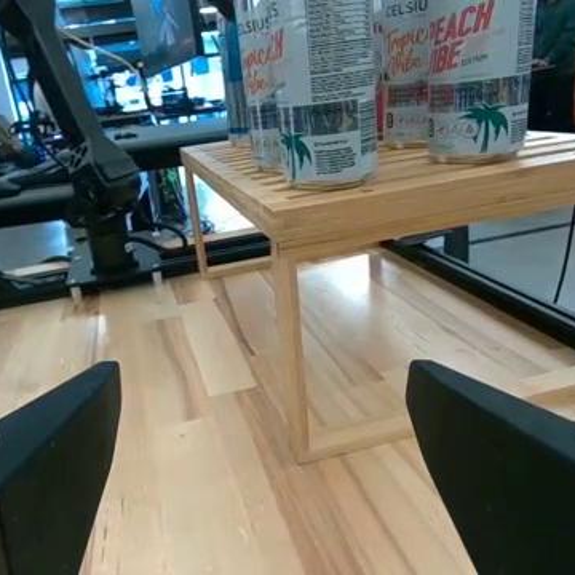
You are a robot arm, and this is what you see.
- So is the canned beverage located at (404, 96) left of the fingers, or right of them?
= right
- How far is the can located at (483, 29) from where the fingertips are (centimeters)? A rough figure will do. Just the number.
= 28
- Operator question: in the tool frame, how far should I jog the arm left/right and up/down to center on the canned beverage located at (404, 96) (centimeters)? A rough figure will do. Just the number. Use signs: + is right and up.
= [13, 6]
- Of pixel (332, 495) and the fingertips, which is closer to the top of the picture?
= the fingertips
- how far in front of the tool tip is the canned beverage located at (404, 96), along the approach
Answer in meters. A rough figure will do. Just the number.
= 0.32
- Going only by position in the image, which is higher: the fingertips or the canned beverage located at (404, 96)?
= the canned beverage located at (404, 96)
